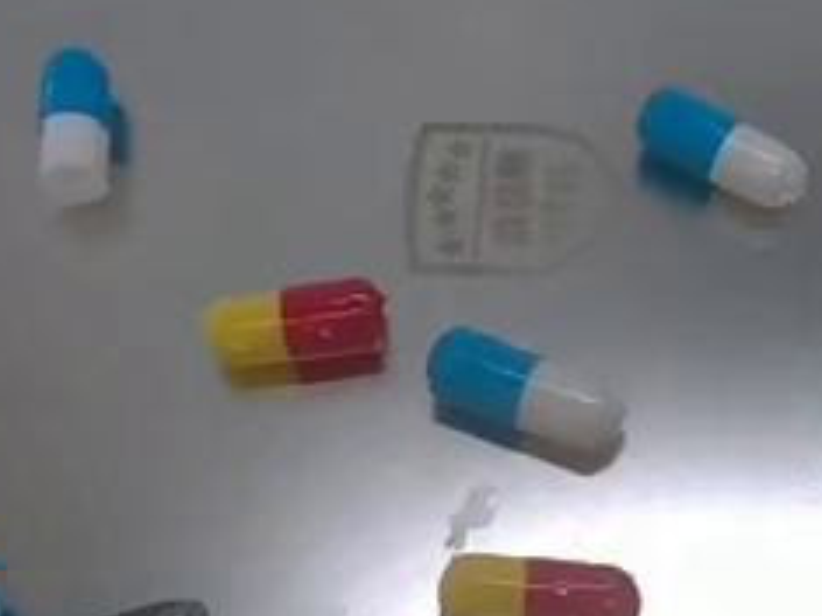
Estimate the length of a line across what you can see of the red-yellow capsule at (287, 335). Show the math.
True span ≈ 1.8 cm
Endpoints: (213, 345), (386, 322)
Span in the image = √((386 - 213)² + (345 - 322)²) = 175 px
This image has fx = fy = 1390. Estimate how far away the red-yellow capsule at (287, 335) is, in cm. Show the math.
Depth = focal length · true span / span in the image = 1390 · 1.8 / 175 = 14.3 cm
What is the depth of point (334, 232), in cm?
15.3
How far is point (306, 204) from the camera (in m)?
0.15
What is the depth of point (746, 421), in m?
0.14
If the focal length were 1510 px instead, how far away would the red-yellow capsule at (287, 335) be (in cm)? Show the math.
Depth = focal length · true span / span in the image = 1510 · 1.8 / 175 = 15.5 cm
